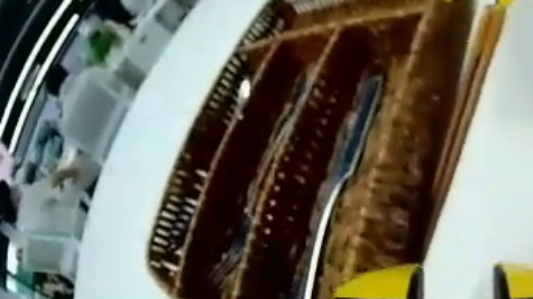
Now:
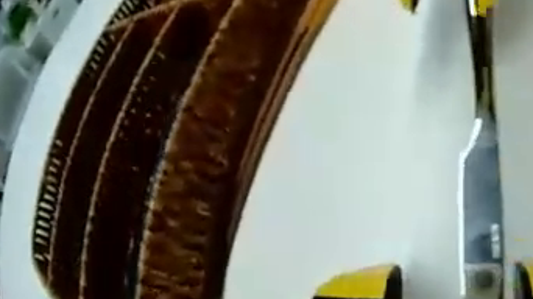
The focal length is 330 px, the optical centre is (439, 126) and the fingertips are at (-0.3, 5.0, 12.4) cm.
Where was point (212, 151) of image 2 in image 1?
[410, 164]
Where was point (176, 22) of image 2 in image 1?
[339, 43]
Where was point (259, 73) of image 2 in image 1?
[442, 94]
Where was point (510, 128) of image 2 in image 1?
out of view
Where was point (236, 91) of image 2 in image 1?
[425, 109]
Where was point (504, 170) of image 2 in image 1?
out of view
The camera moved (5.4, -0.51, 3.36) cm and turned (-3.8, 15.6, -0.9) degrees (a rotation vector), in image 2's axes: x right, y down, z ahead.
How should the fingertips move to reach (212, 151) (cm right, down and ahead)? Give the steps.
In image 1: (410, 164)
Lens distortion: too large to triangulate
Depth by eye ≈ 14.5 cm
Right of the camera ≈ -12.1 cm
Down from the camera ≈ 1.4 cm
From the fingertips = (right, down, depth) − fingertips = (-12.1, 1.4, 14.5) − (-0.3, 5.0, 12.4) = (-11.8, -3.6, 2.1) cm
Between the fingers? no
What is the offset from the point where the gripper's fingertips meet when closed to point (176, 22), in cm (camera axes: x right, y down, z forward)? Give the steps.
In image 1: (339, 43)
Lens distortion: too large to triangulate
Depth by eye ≈ 17.9 cm
Right of the camera ≈ -19.6 cm
Down from the camera ≈ -7.7 cm
From the fingertips = (right, down, depth) − fingertips = (-19.6, -7.7, 17.9) − (-0.3, 5.0, 12.4) = (-19.3, -12.7, 5.5) cm
Between the fingers? no
